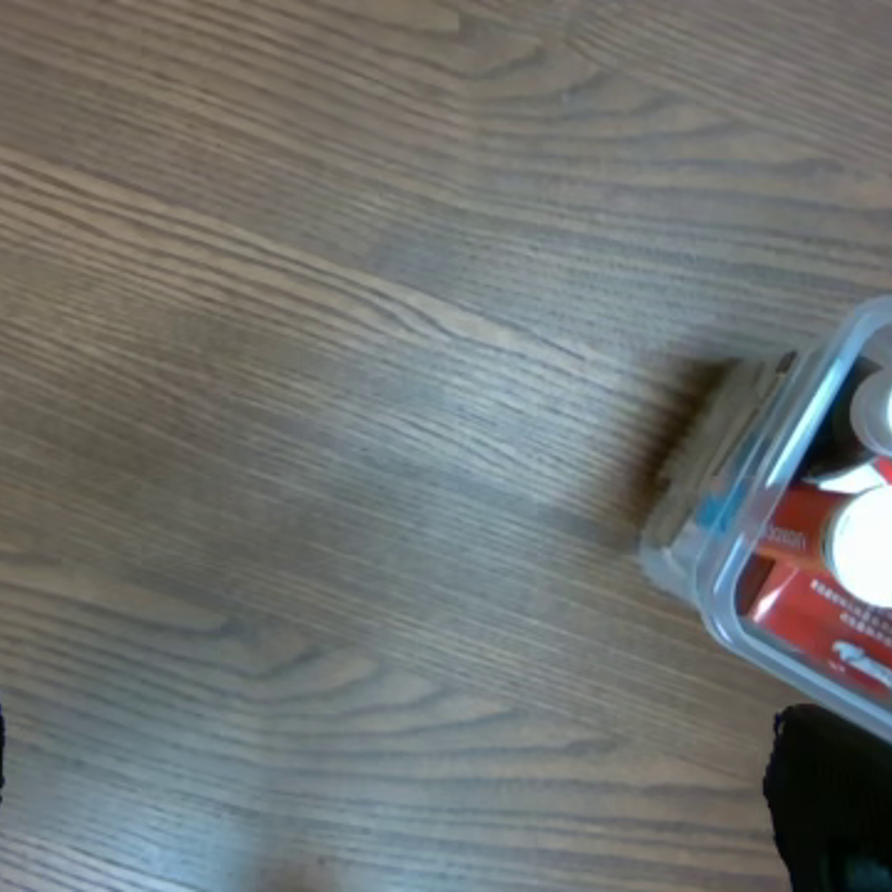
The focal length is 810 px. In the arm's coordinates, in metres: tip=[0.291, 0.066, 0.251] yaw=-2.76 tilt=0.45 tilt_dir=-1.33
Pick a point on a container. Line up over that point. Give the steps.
Container: pixel (766, 424)
Going straight down, the gripper lands at: (337, 520)
Error right in the picture ≈ 0.141 m
Error up in the picture ≈ 0.042 m
Picture right, in the arm's axes = (cos(yaw), sin(yaw)) = (cos(-2.76), sin(-2.76)) = (-0.928, -0.372)
Picture up, in the arm's axes = (-sin(yaw), cos(yaw)) = (0.372, -0.928)
Move = error right · picture right + error up · picture up = 0.141 · (-0.928, -0.372) + 0.042 · (0.372, -0.928) = (-0.115, -0.091) m
New position = tip + move = (0.291, 0.066) + (-0.115, -0.091) = (0.176, -0.025) m
Length of the move = √((-0.115)² + (-0.091)²) = 0.147 m
Already lined up (within 0.02 m)? 0.147 ≥ 0.02, so no
